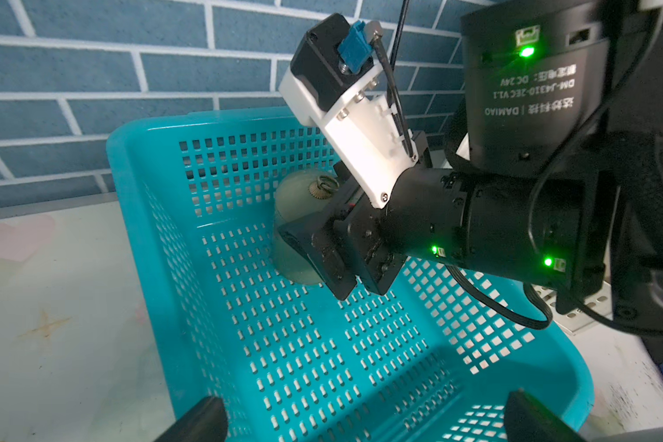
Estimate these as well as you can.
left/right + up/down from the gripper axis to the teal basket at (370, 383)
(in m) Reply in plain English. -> The gripper should go 0.005 m right and 0.159 m down.
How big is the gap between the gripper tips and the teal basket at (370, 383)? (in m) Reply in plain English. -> About 0.202 m from the teal basket.
